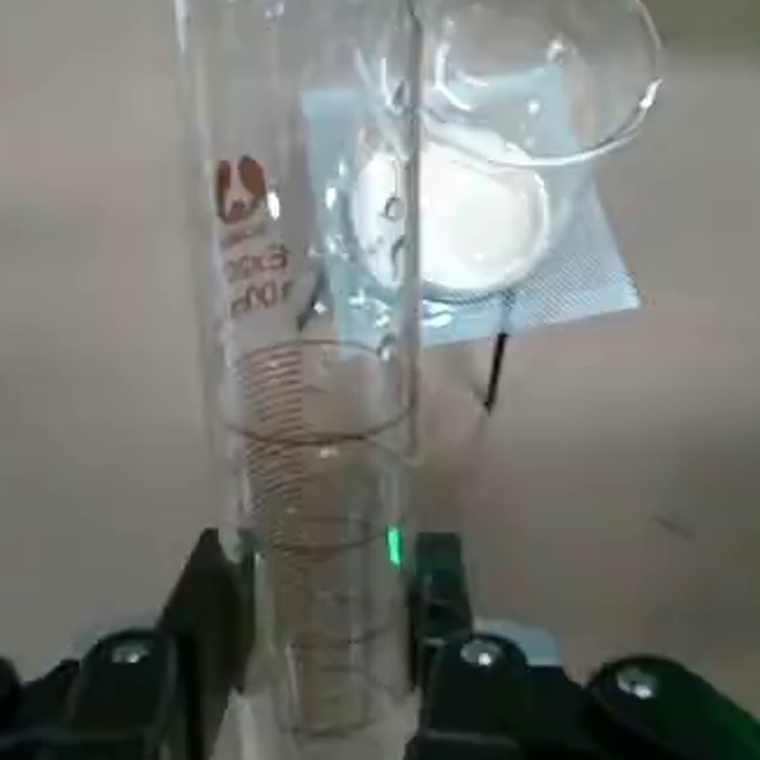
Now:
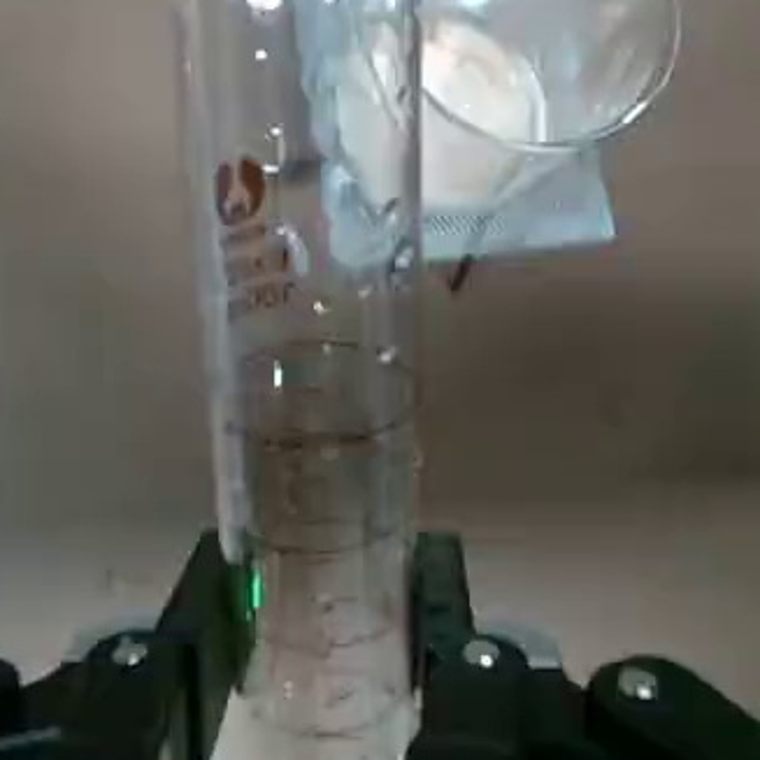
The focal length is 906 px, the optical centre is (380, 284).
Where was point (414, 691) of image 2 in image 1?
moved
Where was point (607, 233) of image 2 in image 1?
[631, 303]
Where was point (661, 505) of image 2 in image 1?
[734, 622]
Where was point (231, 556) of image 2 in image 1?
on the gripper
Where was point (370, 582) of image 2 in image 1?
moved
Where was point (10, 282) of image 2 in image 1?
[40, 428]
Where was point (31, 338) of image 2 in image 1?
[60, 483]
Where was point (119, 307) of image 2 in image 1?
[148, 447]
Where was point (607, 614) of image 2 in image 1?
hidden
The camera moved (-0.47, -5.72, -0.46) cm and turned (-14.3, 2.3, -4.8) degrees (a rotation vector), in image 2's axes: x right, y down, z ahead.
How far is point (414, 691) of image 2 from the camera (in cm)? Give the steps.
Same point in image 1: it moved, so can't triangulate
Depth by eye ~ 14.1 cm
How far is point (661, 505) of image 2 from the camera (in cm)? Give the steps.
Same point in image 1: (734, 622)
Lens distortion: small
Without the rotation = (734, 622) rotated by (14.3, -2.3, 4.8) degrees = (655, 403)
Disparity in y = 403 - 505 = -102 px
Pixels from centre = 403 - 284 = 119 px
Depth = (focal length * move down - pixels from centre * move ahead) / disparity = (906 * (-5.72) - 119 * (-0.46)) / (-102) = (-5182.32 - (-54.74)) / (-102) = -5127.58 / (-102) = 50.3 cm
